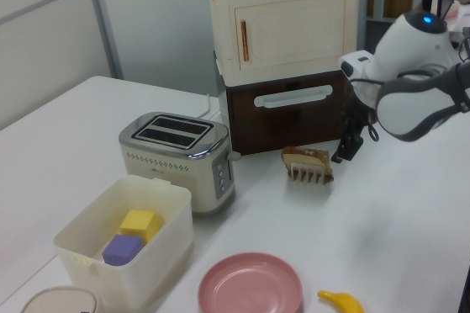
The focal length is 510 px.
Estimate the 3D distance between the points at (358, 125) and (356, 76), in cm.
10.1
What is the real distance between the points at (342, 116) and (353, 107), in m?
0.127
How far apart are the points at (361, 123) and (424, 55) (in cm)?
19.7
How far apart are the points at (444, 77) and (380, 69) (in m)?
0.170
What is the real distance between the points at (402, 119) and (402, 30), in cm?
15.2
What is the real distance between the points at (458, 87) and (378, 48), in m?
0.199
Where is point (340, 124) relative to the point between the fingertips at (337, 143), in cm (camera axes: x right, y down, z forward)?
0.9, -4.2, 1.6
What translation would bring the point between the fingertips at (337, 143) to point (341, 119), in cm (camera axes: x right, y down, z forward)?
1.0, -5.0, 0.5
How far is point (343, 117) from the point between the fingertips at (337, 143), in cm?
5.7
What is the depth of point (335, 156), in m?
1.048
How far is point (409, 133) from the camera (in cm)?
77.9
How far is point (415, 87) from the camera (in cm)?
75.1
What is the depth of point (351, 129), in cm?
99.2
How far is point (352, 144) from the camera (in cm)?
97.9
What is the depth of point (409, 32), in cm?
80.9
